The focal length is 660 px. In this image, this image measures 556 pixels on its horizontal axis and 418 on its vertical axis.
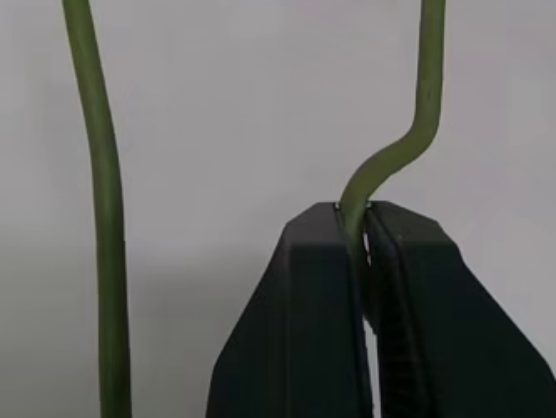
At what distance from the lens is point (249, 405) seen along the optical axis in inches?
2.54

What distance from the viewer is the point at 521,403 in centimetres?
6.4

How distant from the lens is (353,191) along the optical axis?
14.0 centimetres

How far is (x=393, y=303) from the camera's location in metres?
0.075

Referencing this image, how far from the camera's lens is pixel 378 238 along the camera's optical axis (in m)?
0.085

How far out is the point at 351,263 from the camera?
0.255ft

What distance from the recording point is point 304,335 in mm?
69

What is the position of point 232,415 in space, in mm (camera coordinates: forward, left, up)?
(64, 4, -19)

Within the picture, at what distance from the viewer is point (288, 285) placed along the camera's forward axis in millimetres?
74

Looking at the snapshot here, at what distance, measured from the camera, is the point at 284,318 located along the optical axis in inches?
2.78
